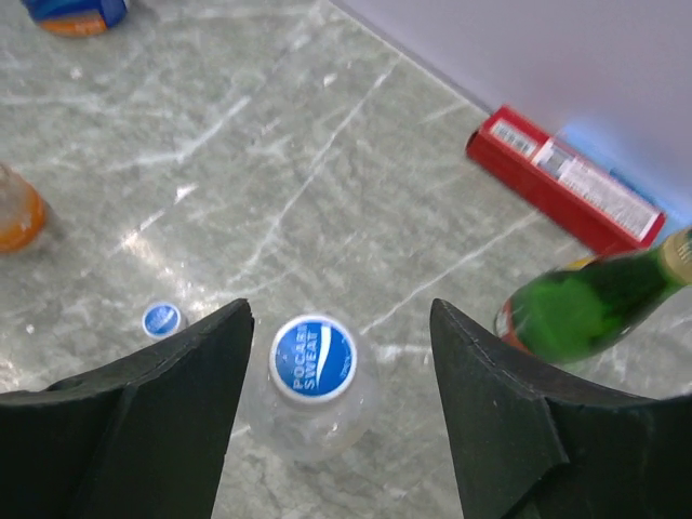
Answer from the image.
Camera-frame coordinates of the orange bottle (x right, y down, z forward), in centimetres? (-25.6, -3.6, 32.5)
